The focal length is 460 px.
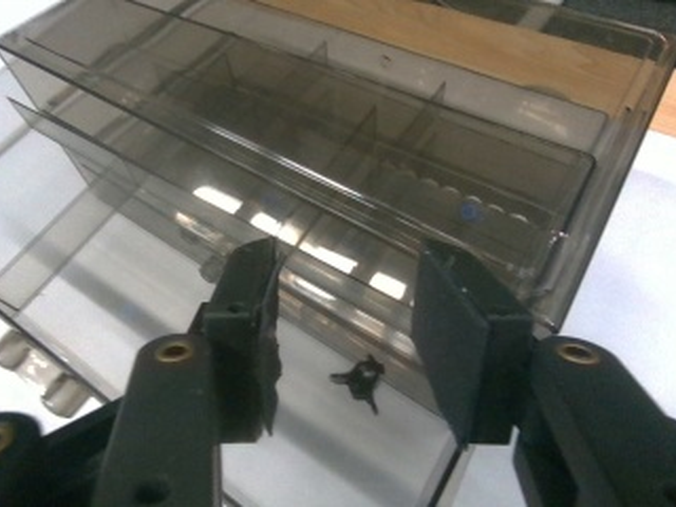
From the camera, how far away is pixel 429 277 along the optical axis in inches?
3.59

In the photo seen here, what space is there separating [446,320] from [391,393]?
0.132m

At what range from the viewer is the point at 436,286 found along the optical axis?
3.48 inches

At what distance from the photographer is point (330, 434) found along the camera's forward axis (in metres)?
0.196

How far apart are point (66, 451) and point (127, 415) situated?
14 millimetres

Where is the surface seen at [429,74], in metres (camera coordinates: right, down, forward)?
(0.044, -0.086, 0.226)

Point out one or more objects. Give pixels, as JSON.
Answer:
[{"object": "pulled-out drawer", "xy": [68, 241]}]

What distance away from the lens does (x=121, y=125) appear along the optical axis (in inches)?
6.85

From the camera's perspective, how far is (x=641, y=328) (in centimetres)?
22.1

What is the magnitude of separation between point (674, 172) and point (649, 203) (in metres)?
0.030

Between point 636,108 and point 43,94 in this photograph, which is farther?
point 43,94

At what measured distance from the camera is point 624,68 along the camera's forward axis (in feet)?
0.552

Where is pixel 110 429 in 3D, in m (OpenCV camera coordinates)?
(-0.034, 0.027, 0.067)

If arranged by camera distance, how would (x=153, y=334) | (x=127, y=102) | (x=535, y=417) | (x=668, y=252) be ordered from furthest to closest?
(x=668, y=252), (x=153, y=334), (x=127, y=102), (x=535, y=417)

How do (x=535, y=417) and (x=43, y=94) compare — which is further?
(x=43, y=94)

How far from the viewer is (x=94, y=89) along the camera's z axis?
0.161 m

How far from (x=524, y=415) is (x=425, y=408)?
134 mm

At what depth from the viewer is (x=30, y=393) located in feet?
0.670
